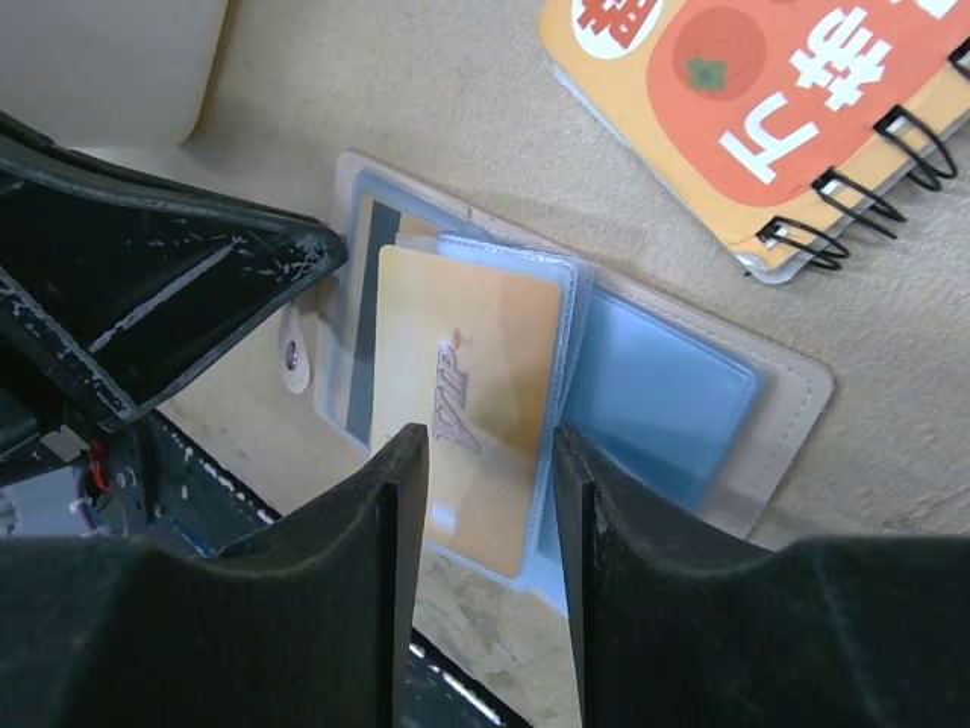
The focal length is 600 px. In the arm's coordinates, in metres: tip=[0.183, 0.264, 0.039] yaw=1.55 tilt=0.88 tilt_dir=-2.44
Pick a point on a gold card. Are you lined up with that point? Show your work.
Gold card: at (466, 329)
Going straight down, the gripper lands at: (518, 422)
Gap right in the image: about -0.013 m
Gap up in the image: about 0.024 m
Image right, in the arm's axes = (cos(yaw), sin(yaw)) = (cos(1.55), sin(1.55)) = (0.021, 1.000)
Image up, in the arm's axes = (-sin(yaw), cos(yaw)) = (-1.000, 0.021)
Move = gap right * image right + gap up * image up = -0.013 * (0.021, 1.000) + 0.024 * (-1.000, 0.021) = (-0.024, -0.012) m
Goal = tip + move = (0.183, 0.264) + (-0.024, -0.012) = (0.159, 0.252) m
Length of the move = sqrt((-0.024)^2 + (-0.012)^2) = 0.027 m
Lined up (within 0.02 m)? 0.027 >= 0.02, so no
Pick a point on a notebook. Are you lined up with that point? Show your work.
Notebook: at (779, 112)
Going straight down, the gripper lands at: (518, 422)
Gap right in the image: about 0.057 m
Gap up in the image: about 0.072 m
Image right, in the arm's axes = (cos(yaw), sin(yaw)) = (cos(1.55), sin(1.55)) = (0.021, 1.000)
Image up, in the arm's axes = (-sin(yaw), cos(yaw)) = (-1.000, 0.021)
Move = gap right * image right + gap up * image up = 0.057 * (0.021, 1.000) + 0.072 * (-1.000, 0.021) = (-0.071, 0.059) m
Goal = tip + move = (0.183, 0.264) + (-0.071, 0.059) = (0.112, 0.323) m
Length of the move = sqrt((-0.071)^2 + 0.059^2) = 0.092 m
Lined up (within 0.02 m)? 0.092 >= 0.02, so no
